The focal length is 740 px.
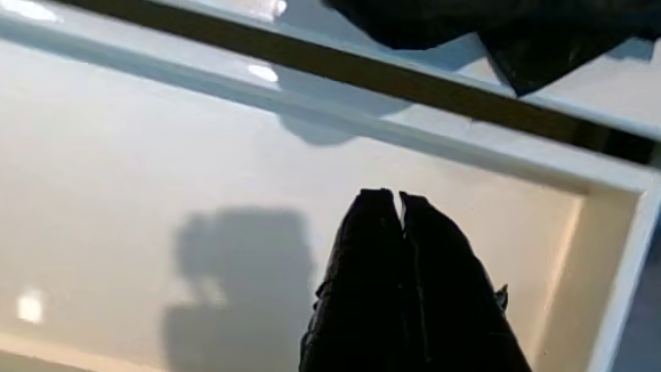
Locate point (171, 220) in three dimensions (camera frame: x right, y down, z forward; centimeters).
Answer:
(-8.6, 1.9, 40.0)

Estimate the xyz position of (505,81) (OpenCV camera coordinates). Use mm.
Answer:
(68, -40, 293)

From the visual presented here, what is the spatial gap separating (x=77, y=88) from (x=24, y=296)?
4.52 inches

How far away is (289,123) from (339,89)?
76 mm

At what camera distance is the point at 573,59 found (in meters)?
0.272

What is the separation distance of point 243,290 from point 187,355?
0.160ft

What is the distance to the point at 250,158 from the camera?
40.3 cm

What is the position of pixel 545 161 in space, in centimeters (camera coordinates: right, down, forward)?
(10.2, -1.1, 35.4)

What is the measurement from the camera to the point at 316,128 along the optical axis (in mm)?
406

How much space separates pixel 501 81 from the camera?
0.971 ft

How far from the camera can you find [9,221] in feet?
1.273

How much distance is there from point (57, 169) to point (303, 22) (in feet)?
0.558

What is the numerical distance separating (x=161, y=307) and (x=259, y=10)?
0.186 m

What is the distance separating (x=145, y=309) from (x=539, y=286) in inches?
8.97

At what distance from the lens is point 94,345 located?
1.313ft

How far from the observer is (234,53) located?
0.329 meters

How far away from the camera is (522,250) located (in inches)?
16.90

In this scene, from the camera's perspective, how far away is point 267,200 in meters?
0.406
